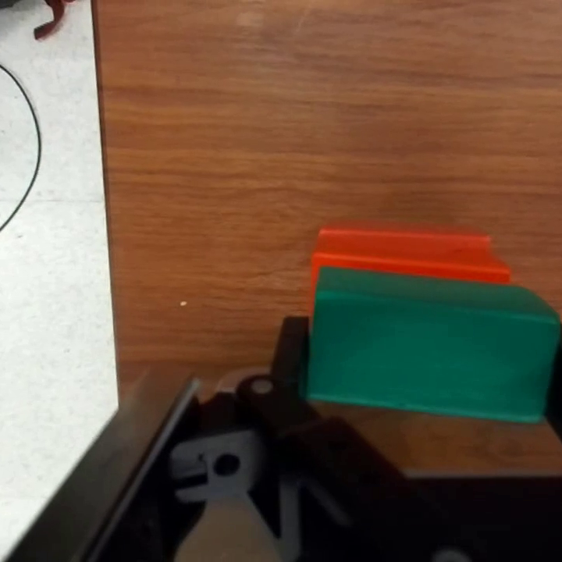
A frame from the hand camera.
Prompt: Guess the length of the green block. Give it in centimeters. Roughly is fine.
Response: ~6 cm

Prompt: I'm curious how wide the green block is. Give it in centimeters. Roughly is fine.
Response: ~4 cm

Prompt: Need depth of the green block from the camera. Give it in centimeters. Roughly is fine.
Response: ~15 cm

